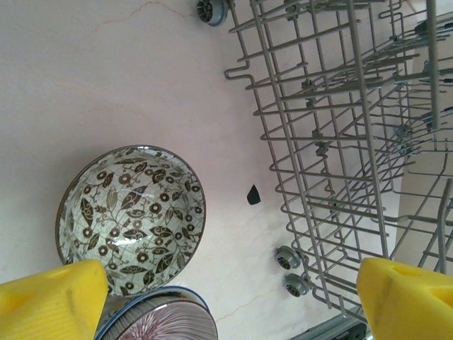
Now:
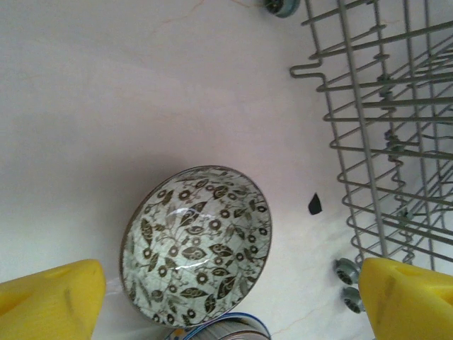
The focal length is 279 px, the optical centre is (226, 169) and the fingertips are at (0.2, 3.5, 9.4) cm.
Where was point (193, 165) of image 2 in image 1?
[129, 144]
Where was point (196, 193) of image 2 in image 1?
[136, 177]
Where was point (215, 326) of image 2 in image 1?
[154, 298]
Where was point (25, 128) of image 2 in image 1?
out of view
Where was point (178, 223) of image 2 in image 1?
[119, 206]
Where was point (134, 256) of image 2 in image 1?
[73, 233]
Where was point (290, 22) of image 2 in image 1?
[221, 30]
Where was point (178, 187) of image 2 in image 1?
[117, 170]
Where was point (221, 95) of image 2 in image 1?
[161, 91]
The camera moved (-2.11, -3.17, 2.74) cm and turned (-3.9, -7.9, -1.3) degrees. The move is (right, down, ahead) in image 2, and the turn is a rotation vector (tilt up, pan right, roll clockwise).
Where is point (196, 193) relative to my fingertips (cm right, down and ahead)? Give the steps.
In image 1: (136, 177)
Lens distortion: small
Without the rotation = (136, 177) rotated by (3.9, 7.9, 1.3) degrees = (177, 156)
Disparity in y = 156 − 193 = -37 px
Pixels from centre = 156 − 169 = -13 px
Depth = (focal length × move down − pixels from centre × move ahead) ÷ disparity = (279 × (-3.17) − (-13) × 2.74) ÷ (-37) = (-884.43 − (-35.62)) ÷ (-37) = -848.81 ÷ (-37) = 22.9 cm
Right of the camera = (x − centre x) × depth ÷ focal length = (196 − 226) × 22.9 ÷ 279 = -2.5 cm
Down from the camera = (y − centre y) × depth ÷ focal length = (193 − 169) × 22.9 ÷ 279 = 2.0 cm
Offset = (right, down, depth) − fingertips = (-2.5, 2.0, 22.9) − (0.2, 3.5, 9.4) = (-2.7, -1.5, 13.5) cm
If I closed now, would that point be between the fingertips? no
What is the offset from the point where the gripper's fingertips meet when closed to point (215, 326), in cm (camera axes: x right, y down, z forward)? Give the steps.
In image 1: (154, 298)
Lens distortion: small
Without the rotation = (154, 298) rotated by (3.9, 7.9, 1.3) degrees = (193, 272)
Disparity in y = 272 − 326 = -54 px
Pixels from centre = 272 − 169 = 103 px
Depth = (focal length × move down − pixels from centre × move ahead) ÷ disparity = (279 × (-3.17) − 103 × 2.74) ÷ (-54) = (-884.43 − 282.22) ÷ (-54) = -1166.65 ÷ (-54) = 21.6 cm
Right of the camera = (x − centre x) × depth ÷ focal length = (215 − 226) × 21.6 ÷ 279 = -0.9 cm
Down from the camera = (y − centre y) × depth ÷ focal length = (326 − 169) × 21.6 ÷ 279 = 12.2 cm
Offset = (right, down, depth) − fingertips = (-0.9, 12.2, 21.6) − (0.2, 3.5, 9.4) = (-1.1, 8.7, 12.2) cm
If I closed now, would that point be between the fingertips? no
